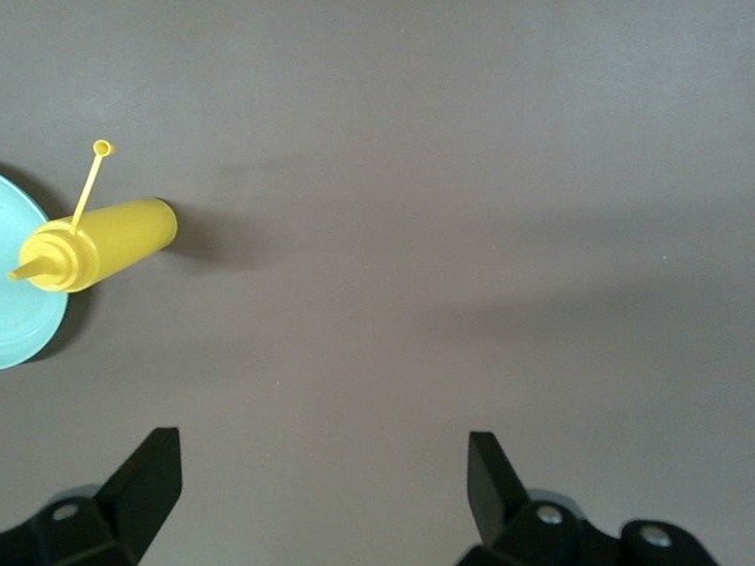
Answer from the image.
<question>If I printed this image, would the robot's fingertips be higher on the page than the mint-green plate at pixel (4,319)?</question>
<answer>No</answer>
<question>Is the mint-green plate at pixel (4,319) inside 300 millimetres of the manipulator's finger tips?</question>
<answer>No</answer>
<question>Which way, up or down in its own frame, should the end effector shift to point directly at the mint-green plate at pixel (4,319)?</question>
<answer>Down</answer>
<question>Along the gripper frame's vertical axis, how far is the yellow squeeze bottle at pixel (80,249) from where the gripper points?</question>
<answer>5.2 centimetres up</answer>
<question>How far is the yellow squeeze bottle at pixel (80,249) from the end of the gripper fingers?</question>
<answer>22.9 centimetres</answer>
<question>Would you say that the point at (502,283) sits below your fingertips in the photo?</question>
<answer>No</answer>
